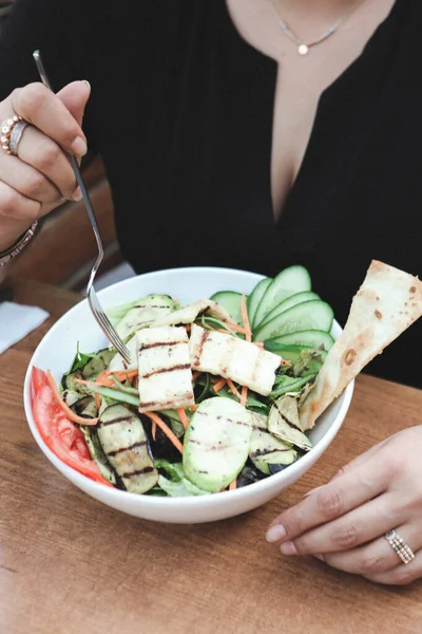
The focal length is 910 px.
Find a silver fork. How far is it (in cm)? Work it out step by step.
Position in the image: (94, 224)
Edges: (37, 51), (126, 361)
Size in the image = sqrt((126 - 37)^2 + (361 - 51)^2) = 323 px
Actual size ≈ 20.6 cm
Depth = focal length * actual size / size in the image = 910 * 20.6 / 323 = 58.0 cm
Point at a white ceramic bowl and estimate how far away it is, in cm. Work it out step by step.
Position in the image: (94, 340)
Edges: (81, 302), (265, 502)
Size in the image = sqrt((265 - 81)^2 + (502 - 302)^2) = 272 px
Actual size ≈ 17.9 cm
Depth = focal length * actual size / size in the image = 910 * 17.9 / 272 = 59.9 cm
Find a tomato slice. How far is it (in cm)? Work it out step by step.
Position in the image: (60, 429)
Edges: (32, 372), (107, 485)
Size in the image = sqrt((107 - 32)^2 + (485 - 372)^2) = 136 px
Actual size ≈ 8.1 cm
Depth = focal length * actual size / size in the image = 910 * 8.1 / 136 = 54.2 cm
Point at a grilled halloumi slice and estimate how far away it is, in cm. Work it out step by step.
Position in the image: (233, 359)
Edges: (190, 340), (274, 377)
Size in the image = sqrt((274 - 190)^2 + (377 - 340)^2) = 92 px
Actual size ≈ 5.6 cm
Depth = focal length * actual size / size in the image = 910 * 5.6 / 92 = 55.4 cm
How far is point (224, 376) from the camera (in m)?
0.551
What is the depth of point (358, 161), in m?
0.691
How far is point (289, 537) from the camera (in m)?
0.515
